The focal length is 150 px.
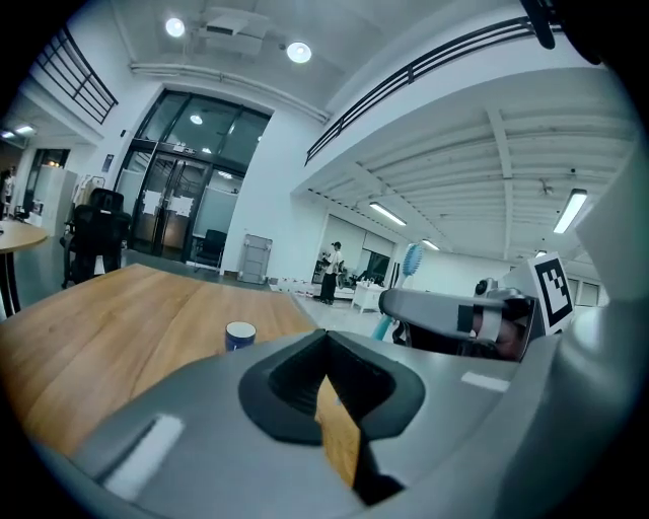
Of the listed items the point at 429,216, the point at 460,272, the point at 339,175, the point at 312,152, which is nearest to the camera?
the point at 339,175

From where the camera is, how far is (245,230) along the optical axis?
11.028 feet

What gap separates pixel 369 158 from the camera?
2005 mm

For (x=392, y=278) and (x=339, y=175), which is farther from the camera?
(x=392, y=278)

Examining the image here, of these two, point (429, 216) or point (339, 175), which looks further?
point (429, 216)

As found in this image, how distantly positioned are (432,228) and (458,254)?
2080 millimetres

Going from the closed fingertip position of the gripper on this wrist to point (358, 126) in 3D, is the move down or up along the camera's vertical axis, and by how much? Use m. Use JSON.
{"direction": "up", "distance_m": 1.622}

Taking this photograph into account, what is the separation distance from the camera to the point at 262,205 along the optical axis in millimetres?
3452

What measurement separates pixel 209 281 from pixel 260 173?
2.73m

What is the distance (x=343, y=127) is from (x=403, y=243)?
4.86 meters

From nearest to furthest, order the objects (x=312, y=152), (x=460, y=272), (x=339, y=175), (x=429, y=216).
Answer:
(x=339, y=175), (x=429, y=216), (x=312, y=152), (x=460, y=272)

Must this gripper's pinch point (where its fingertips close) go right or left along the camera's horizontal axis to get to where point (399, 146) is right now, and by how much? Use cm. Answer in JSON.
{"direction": "right", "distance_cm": 94.5}

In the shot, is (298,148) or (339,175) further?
(298,148)

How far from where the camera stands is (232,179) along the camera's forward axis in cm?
333.2

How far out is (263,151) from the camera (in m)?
3.24

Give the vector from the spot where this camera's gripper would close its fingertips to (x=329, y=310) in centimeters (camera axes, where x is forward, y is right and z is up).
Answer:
(354.5, 12.3, -126.7)

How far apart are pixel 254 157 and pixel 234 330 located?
13.665 ft

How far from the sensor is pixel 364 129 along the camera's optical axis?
53.30 inches

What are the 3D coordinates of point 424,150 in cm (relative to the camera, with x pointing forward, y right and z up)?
(145.9, 124.5, 132.8)

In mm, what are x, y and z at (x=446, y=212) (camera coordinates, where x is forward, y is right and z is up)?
(2624, 2570, 946)

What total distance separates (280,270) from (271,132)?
12.069 ft

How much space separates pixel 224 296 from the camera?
674mm

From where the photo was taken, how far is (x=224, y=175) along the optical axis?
3218mm

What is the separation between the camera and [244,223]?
332.7 cm

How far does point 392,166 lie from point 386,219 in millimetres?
2546

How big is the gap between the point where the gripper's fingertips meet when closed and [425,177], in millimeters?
2722

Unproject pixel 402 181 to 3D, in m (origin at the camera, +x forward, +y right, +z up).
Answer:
(2.294, 1.340, 1.296)
